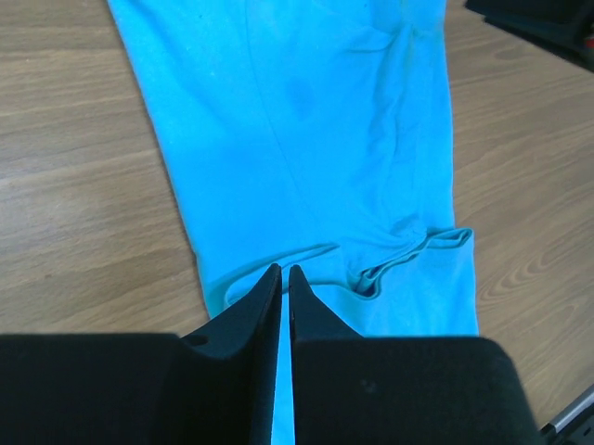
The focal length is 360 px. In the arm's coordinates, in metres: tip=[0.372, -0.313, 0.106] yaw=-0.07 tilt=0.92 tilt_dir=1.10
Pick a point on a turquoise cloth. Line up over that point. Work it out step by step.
Turquoise cloth: at (300, 113)
Spot straight below the gripper: (228, 252)
Offset right in the image ≈ 0.048 m
Offset up in the image ≈ 0.089 m
Image right, in the arm's axes = (cos(yaw), sin(yaw)) = (cos(-0.07), sin(-0.07)) = (0.998, -0.070)
Image up, in the arm's axes = (-sin(yaw), cos(yaw)) = (0.070, 0.998)
Move = offset right × image right + offset up × image up = 0.048 × (0.998, -0.070) + 0.089 × (0.070, 0.998) = (0.054, 0.085) m
Goal = tip + move = (0.372, -0.313) + (0.054, 0.085) = (0.426, -0.228) m
Distance to move = √(0.054² + 0.085²) = 0.101 m
Lined up before moving (within 0.02 m)? 0.101 ≥ 0.02, so no
